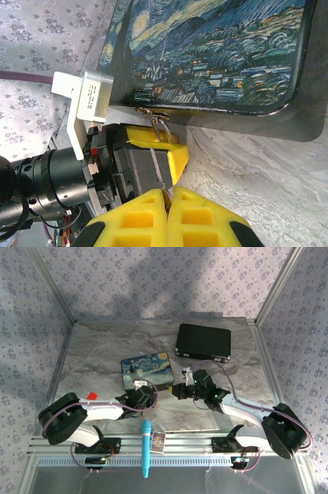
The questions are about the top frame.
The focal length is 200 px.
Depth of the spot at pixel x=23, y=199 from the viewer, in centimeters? 16.8 centimeters.
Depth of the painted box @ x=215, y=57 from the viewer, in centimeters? 12.6 centimeters.
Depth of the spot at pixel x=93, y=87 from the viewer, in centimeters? 16.5 centimeters.
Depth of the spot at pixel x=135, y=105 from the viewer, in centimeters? 18.0 centimeters.
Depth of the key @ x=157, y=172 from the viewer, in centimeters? 17.5 centimeters.
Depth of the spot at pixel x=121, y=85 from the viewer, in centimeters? 20.8 centimeters.
